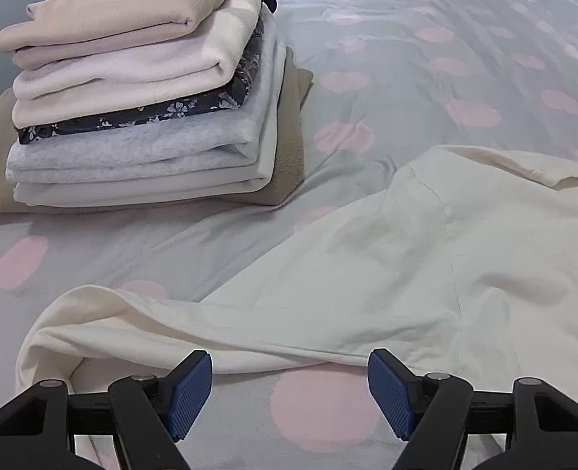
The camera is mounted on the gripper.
<question>need distance the surface at 67,416 to the surface at 511,140
Reply in plain English.</question>
<answer>Around 0.501 meters, point to point.</answer>
<question>Which has the larger depth value, the surface at 236,364 or the surface at 511,140? Reply in plain English.</question>
<answer>The surface at 511,140, I'd say.</answer>
<question>Could you estimate how far the surface at 67,416 is from the camera? Reply in plain English.</question>
<answer>I'd say 0.076 meters.</answer>
<question>Find the depth of the surface at 32,214. Reply in plain English.</question>
<answer>About 0.424 meters from the camera.</answer>
<question>how about the surface at 479,304, is it farther than 0.4 meters from the camera
Yes or no?</question>
<answer>no</answer>
<question>For this photo, is the surface at 481,112 or the surface at 306,359 closer to the camera? Reply in plain English.</question>
<answer>The surface at 306,359 is closer.</answer>
<question>Give an estimate of the distance between the surface at 479,304 and the surface at 32,214. Reply in plain English.</question>
<answer>0.467 meters or so.</answer>
